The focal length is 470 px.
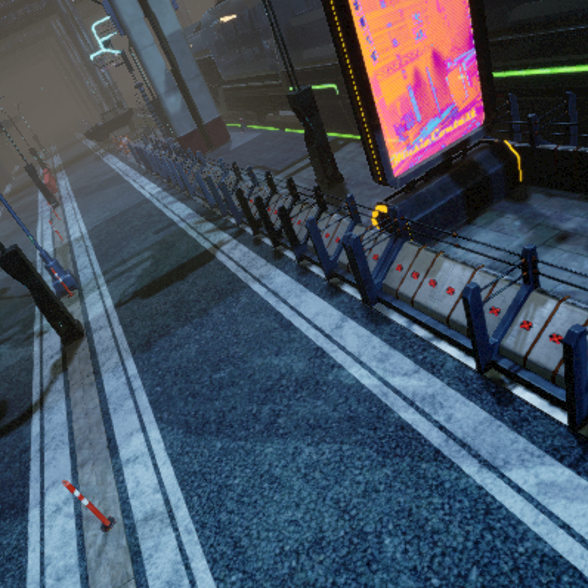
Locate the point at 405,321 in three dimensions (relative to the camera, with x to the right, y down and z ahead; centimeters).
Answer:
(164, 43, 718)

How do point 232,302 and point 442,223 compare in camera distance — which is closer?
point 442,223

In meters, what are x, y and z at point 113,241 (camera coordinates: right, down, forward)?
(-6.38, -1.79, 16.26)

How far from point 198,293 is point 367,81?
5.55 meters

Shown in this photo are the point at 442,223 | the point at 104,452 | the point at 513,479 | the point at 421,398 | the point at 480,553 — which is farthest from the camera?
the point at 442,223

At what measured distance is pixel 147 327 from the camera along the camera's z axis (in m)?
10.1

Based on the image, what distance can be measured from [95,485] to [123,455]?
58 cm

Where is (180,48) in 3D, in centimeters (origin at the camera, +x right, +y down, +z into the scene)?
(-472, -1004, 1975)

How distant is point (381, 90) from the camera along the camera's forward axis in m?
13.3

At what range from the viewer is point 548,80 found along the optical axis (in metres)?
9.13

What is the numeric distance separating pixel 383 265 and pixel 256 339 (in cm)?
249

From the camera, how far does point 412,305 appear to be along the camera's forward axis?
7112mm

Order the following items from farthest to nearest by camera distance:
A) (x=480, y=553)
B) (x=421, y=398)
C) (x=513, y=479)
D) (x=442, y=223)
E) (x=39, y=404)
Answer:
(x=39, y=404) > (x=442, y=223) > (x=421, y=398) > (x=513, y=479) > (x=480, y=553)

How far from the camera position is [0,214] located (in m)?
31.2

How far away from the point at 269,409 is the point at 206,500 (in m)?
1.51

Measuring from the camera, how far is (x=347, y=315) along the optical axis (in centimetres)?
787

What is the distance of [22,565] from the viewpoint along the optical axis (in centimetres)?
588

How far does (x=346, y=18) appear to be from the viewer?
22.4 ft

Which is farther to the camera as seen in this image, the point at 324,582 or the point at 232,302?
the point at 232,302

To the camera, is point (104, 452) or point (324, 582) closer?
point (324, 582)

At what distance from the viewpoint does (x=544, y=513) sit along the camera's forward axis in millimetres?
4360

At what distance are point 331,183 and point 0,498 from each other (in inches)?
389

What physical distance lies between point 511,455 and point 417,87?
9.83 metres
